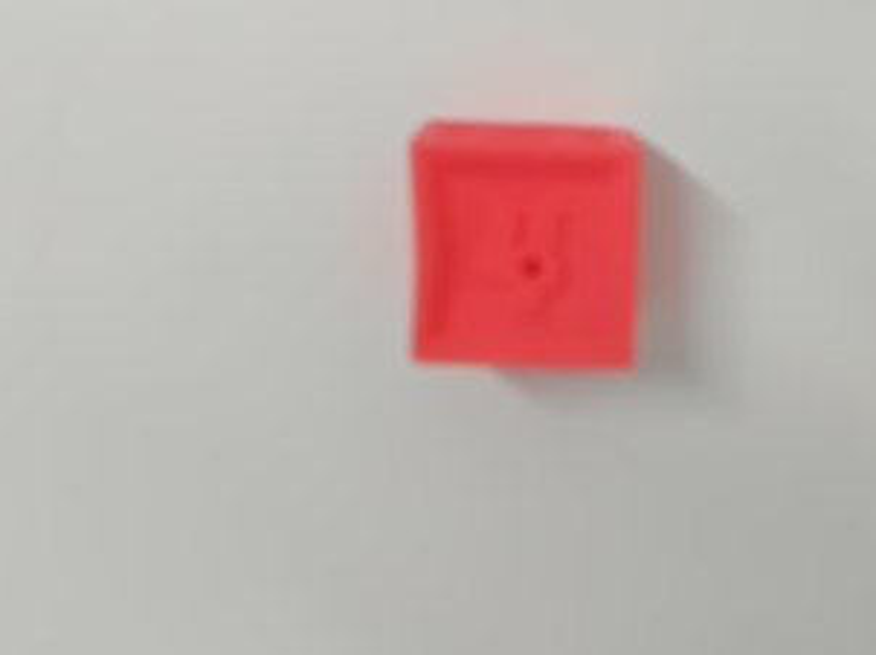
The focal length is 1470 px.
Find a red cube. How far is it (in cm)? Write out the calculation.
Pixel: (529, 210)
Edge pixels: (416, 242), (636, 249)
Span in the image = √((636 - 416)² + (249 - 242)²) = 220 px
Real span ≈ 5.2 cm
Distance = focal length · real span / span in the image = 1470 · 5.2 / 220 = 34.7 cm
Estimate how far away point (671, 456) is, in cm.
40.9
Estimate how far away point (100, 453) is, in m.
0.407
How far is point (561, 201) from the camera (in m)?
0.346
